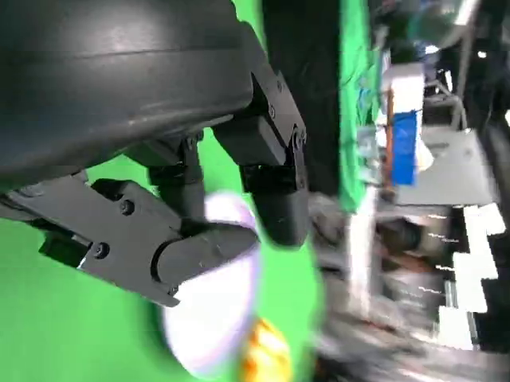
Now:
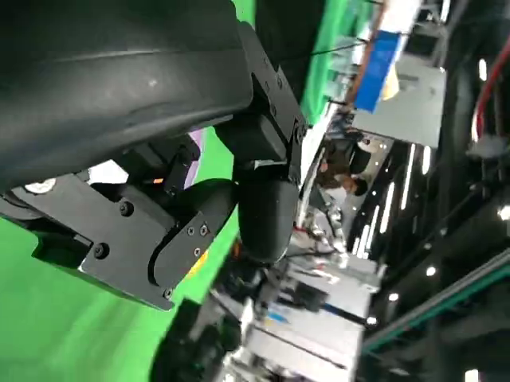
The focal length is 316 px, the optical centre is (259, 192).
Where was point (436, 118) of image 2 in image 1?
[481, 176]
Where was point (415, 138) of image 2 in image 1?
[467, 200]
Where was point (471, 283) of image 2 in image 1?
out of view
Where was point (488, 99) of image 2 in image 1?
out of view
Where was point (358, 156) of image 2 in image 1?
[412, 232]
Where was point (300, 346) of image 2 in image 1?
out of view
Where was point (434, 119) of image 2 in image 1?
[480, 177]
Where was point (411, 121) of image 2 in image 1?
[456, 185]
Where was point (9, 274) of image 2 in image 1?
out of view
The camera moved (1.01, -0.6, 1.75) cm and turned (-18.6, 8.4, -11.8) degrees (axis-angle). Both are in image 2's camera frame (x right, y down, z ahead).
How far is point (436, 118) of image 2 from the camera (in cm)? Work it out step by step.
Match in image 1: (481, 176)
Lens distortion: small
With the camera's turn undone = (481, 176) rotated by (18.6, -8.4, 11.8) degrees = (435, 115)
Shift in y = 115 - 118 = -3 px, too small to triangulate
Depth: about 133.3 cm
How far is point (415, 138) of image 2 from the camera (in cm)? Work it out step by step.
Match in image 1: (467, 200)
Lens distortion: small
With the camera's turn undone = (467, 200) rotated by (18.6, -8.4, 11.8) degrees = (415, 135)
Shift in y = 135 - 138 = -3 px, too small to triangulate
Depth: about 128.1 cm
